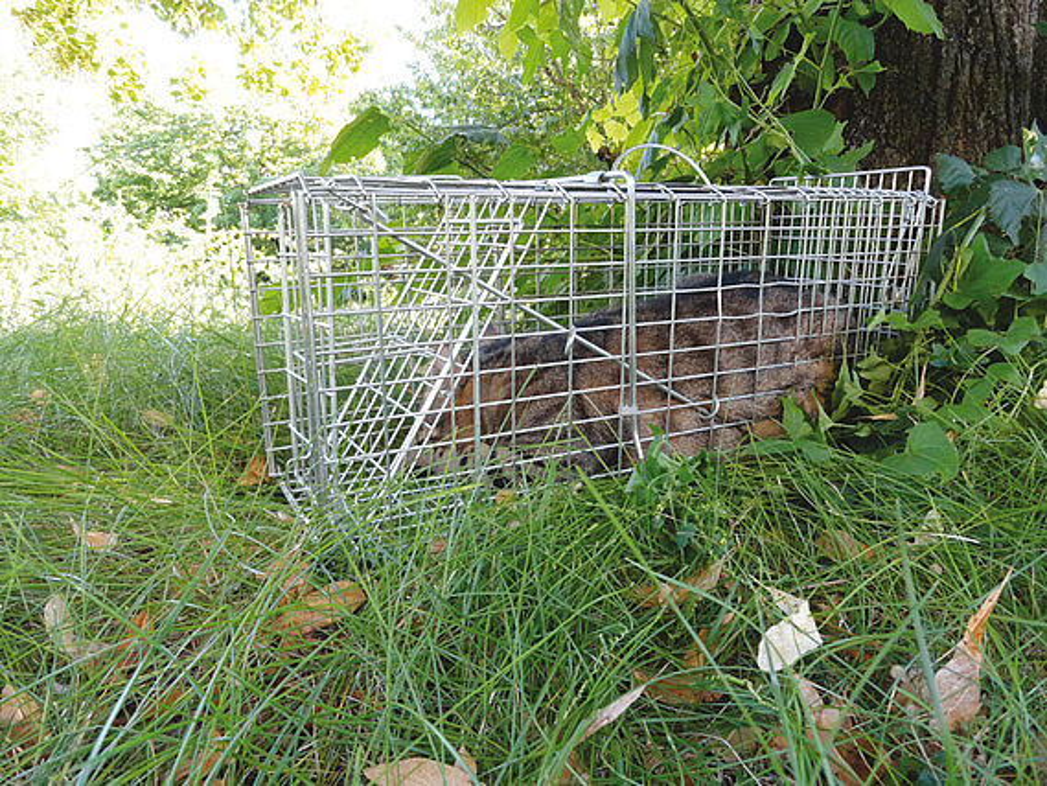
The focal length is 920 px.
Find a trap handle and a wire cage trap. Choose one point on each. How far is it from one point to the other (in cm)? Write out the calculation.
Trap handle: at (668, 150), depth ≈ 93.4 cm
Wire cage trap: at (552, 317), depth ≈ 102.0 cm
Offset across the image ≈ 19.9 cm
Depth offset = 102.0 − 93.4 = 8.6 cm
Total distance = √(offset across the image² + depth offset²) = √(19.9² + 8.6²) = 21.7 cm
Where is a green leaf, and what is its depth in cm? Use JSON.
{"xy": [357, 138], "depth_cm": 106.9}
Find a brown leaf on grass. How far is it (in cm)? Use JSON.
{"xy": [954, 672], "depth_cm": 64.9}
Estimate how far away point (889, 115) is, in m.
1.251
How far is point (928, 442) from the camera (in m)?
0.853
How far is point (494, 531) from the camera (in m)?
0.784
